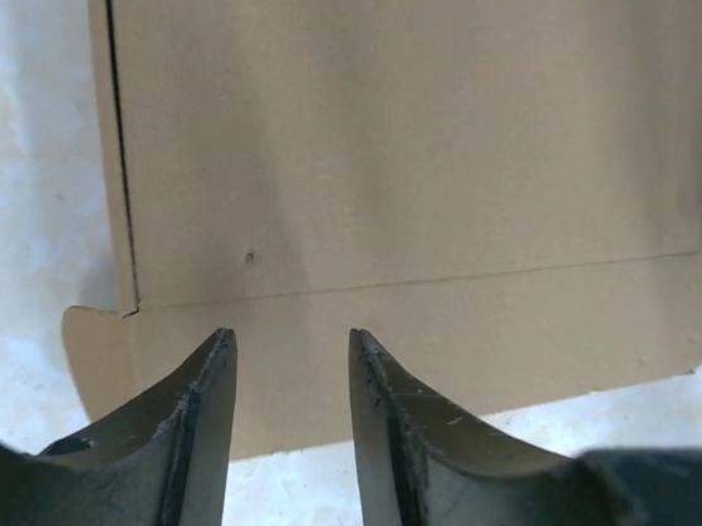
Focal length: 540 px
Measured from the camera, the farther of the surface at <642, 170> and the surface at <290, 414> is the surface at <642, 170>.
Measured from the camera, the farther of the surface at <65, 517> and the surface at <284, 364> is the surface at <284, 364>.
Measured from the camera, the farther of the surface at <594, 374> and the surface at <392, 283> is the surface at <594, 374>.
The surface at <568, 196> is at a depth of 0.23 meters.
